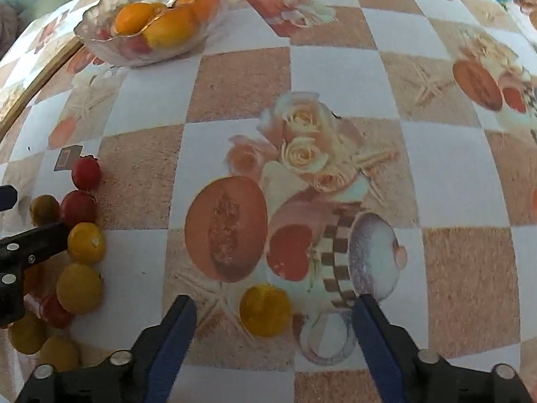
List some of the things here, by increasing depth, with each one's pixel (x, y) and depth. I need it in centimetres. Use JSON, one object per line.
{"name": "orange fruit", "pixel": [79, 289], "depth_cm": 11.5}
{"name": "red cherry tomato", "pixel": [51, 311], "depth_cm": 11.6}
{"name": "orange fruit", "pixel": [86, 243], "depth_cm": 12.6}
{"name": "red cherry tomato", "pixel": [78, 206], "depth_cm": 13.3}
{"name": "red cherry tomato", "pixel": [86, 171], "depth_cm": 14.1}
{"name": "orange fruit", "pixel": [175, 26], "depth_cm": 15.2}
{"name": "orange fruit", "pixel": [131, 18], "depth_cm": 16.8}

